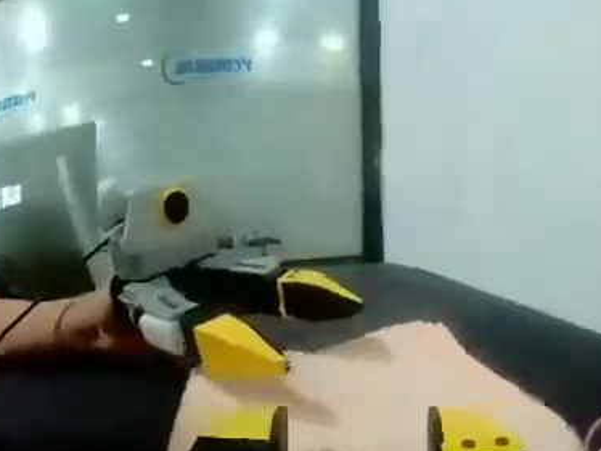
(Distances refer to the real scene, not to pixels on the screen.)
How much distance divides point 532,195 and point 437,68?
0.350m

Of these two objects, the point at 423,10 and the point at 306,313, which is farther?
the point at 423,10

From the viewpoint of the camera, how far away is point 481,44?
45.4cm

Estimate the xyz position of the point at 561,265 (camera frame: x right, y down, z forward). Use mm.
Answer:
(327, 46, 334)

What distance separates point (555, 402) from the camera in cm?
16.7

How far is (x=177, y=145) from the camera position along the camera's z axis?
31.86 inches

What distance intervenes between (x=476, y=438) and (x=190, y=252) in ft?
0.748

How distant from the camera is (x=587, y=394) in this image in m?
0.161

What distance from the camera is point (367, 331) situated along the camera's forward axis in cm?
36.7

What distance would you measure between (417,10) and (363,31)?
24.7 centimetres

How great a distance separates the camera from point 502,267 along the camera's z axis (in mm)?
451

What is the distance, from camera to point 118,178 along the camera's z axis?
2.589 feet

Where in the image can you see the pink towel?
(349, 421)

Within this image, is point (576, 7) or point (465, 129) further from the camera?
point (465, 129)

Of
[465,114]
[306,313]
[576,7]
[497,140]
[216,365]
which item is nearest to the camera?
[216,365]

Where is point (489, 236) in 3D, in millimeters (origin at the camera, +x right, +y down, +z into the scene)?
(300, 15, 482)

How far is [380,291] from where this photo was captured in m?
0.555

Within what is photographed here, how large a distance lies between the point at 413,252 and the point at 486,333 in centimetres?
41.1
